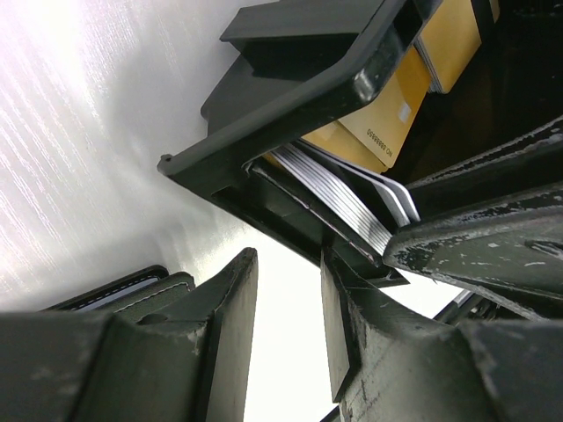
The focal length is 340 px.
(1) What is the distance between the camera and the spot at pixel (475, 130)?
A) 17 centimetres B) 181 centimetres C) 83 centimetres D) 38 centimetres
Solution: A)
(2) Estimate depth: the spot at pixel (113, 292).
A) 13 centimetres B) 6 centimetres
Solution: A)
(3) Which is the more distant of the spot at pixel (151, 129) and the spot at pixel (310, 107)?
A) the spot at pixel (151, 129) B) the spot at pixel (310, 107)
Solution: A)
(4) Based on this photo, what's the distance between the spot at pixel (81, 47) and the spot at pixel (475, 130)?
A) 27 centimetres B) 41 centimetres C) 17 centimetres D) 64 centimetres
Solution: C)
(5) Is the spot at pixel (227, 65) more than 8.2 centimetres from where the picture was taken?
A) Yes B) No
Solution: A)
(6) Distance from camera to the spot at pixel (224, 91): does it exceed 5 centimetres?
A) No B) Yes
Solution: B)
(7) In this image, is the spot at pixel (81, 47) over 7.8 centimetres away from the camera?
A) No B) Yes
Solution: B)
